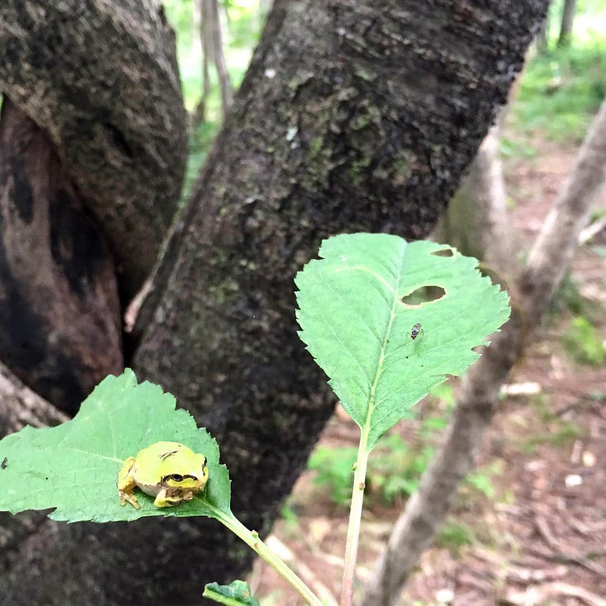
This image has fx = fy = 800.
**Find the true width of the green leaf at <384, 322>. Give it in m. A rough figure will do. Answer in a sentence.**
The width of the green leaf at <384, 322> is 0.07 m.

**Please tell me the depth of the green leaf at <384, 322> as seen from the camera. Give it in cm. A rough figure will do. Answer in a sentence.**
Relative to the camera, the green leaf at <384, 322> sits at a depth of 28 cm.

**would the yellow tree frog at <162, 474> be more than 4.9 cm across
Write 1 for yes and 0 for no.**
0

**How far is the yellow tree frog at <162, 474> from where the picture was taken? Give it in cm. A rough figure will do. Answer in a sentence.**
From the lens, the yellow tree frog at <162, 474> is about 25 cm away.

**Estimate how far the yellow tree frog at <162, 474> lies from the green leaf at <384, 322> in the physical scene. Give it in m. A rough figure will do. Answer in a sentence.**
The yellow tree frog at <162, 474> lies at a distance from the green leaf at <384, 322> of about 0.09 m.

